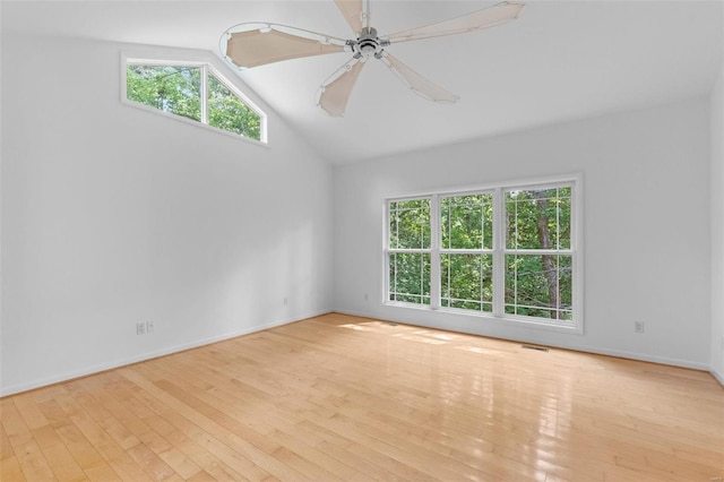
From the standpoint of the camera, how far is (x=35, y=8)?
255 centimetres

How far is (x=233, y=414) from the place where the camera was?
234cm

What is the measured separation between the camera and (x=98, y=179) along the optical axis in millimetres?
3146

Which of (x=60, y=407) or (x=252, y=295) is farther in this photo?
(x=252, y=295)

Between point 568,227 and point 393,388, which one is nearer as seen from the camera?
point 393,388

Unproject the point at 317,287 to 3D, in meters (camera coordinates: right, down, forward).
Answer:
(-0.75, 0.79, 5.54)

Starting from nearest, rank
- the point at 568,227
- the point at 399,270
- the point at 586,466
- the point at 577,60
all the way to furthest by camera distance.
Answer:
the point at 586,466 < the point at 577,60 < the point at 568,227 < the point at 399,270

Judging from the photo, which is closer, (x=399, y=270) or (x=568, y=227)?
(x=568, y=227)

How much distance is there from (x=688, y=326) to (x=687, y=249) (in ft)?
2.44

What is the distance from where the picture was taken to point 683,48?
2719 millimetres

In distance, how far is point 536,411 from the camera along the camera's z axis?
7.74 feet

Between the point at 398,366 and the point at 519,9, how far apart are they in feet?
9.65

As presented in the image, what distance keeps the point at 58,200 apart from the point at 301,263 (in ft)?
9.83

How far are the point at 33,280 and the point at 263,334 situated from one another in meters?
2.38

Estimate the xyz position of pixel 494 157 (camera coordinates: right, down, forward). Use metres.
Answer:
(1.71, -1.07, 4.23)

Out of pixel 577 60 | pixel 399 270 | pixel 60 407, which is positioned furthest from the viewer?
pixel 399 270

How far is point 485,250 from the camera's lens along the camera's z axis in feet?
14.4

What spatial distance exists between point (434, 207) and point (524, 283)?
1.58m

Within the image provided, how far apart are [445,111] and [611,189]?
2.01 metres

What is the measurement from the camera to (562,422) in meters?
2.21

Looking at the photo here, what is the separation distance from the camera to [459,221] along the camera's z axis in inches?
183

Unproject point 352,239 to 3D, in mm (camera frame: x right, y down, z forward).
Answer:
(-165, -29, 5613)

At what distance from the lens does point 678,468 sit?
5.77 feet
